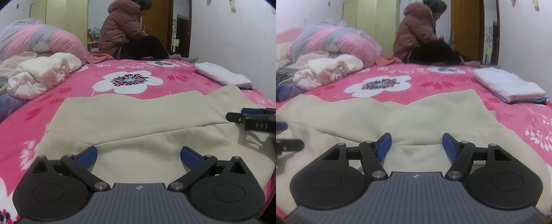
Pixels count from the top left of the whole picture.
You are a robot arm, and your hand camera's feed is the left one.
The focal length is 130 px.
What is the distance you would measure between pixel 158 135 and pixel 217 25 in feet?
6.198

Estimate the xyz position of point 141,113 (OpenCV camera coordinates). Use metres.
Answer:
(0.003, -0.006, 0.176)

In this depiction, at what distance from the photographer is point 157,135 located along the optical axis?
14.9 centimetres

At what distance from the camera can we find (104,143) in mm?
143

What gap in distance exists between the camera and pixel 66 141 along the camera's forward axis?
5.12 inches

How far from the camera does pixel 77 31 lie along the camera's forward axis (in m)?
1.563

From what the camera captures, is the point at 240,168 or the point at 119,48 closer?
the point at 240,168

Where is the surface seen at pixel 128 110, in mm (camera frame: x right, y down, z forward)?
(-15, -10, 178)

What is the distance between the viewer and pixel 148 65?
662mm

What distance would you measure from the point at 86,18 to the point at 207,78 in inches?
82.04

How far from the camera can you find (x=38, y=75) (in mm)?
340

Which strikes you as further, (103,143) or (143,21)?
(143,21)

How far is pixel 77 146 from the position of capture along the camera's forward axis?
5.22 inches

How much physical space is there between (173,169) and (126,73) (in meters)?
0.464

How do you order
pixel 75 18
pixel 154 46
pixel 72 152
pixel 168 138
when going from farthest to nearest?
pixel 75 18 > pixel 154 46 > pixel 168 138 > pixel 72 152

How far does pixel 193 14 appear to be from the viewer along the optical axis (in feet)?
4.762

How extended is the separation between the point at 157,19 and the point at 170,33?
0.522 metres
